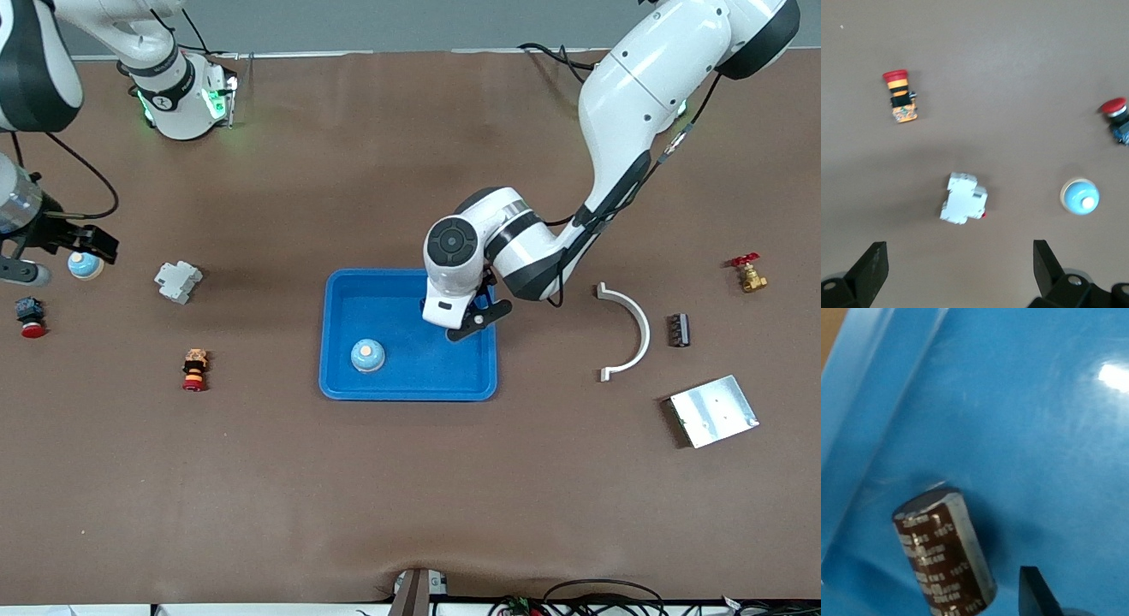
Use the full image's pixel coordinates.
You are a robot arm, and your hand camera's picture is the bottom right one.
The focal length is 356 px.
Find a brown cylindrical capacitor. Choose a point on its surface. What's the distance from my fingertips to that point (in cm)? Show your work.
Where the fingertips would meet: at (914, 585), depth: about 16.4 cm
Brown cylindrical capacitor: at (945, 566), depth: about 13.0 cm
Forward = object depth - fingertip depth = 13.0 - 16.4 = -3.4 cm
Right of the fingertips: about 1.3 cm
Down from the fingertips: about -2.0 cm
Total distance = sqrt(forward^2 + right^2 + down^2) = sqrt((-3.4)^2 + 1.3^2 + (-2.0)^2) = 4.2 cm
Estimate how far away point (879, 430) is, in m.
0.151
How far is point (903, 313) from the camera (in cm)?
12.2
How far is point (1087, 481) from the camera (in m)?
0.145
